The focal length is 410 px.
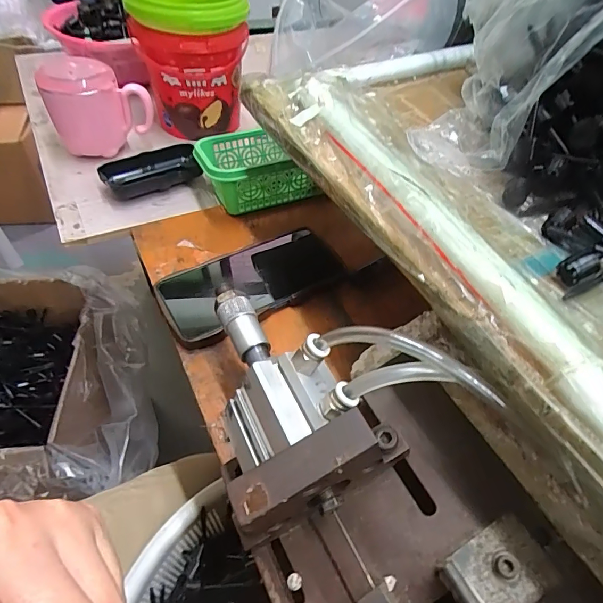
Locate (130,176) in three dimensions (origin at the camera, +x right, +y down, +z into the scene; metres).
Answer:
(-0.193, -0.141, 0.475)

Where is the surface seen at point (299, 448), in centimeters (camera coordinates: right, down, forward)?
(0.0, 6.8, 19.1)

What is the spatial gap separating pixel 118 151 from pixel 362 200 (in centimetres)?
38.2

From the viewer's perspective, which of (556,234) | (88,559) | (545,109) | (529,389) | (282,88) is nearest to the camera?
(88,559)

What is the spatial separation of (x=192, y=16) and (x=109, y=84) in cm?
11.6

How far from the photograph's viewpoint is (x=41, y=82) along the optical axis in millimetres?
435

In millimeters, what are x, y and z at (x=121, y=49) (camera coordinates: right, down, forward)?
(-242, -339, 565)

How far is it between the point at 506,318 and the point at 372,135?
168 mm

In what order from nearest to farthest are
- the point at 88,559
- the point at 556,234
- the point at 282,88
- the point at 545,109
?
the point at 88,559 → the point at 556,234 → the point at 545,109 → the point at 282,88

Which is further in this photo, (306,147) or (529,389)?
(306,147)

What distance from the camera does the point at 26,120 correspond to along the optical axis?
4.090ft

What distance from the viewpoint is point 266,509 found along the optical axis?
0.593 feet

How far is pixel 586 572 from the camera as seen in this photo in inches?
7.75

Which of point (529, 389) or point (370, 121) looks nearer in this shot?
point (529, 389)

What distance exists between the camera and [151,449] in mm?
590

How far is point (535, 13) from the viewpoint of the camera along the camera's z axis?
0.24 m

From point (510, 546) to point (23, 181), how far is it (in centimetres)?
161.7

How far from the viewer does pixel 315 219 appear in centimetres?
45.8

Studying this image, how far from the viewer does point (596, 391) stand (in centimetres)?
16.1

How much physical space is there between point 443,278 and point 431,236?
2.6 cm

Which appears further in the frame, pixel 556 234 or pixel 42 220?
pixel 42 220

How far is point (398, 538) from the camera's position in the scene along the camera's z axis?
0.22 metres

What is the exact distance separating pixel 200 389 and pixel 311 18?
1.665 feet
